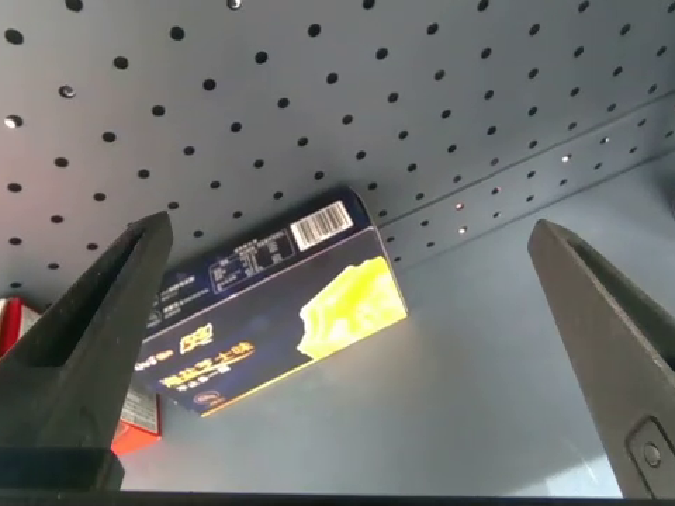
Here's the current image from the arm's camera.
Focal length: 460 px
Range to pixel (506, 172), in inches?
11.6 inches from the camera.
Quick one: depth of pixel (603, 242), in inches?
Pixel (603, 242) sits about 12.2 inches away.
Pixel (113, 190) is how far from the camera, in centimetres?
The depth is 21.2 centimetres.
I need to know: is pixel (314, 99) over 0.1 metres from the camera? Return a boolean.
true
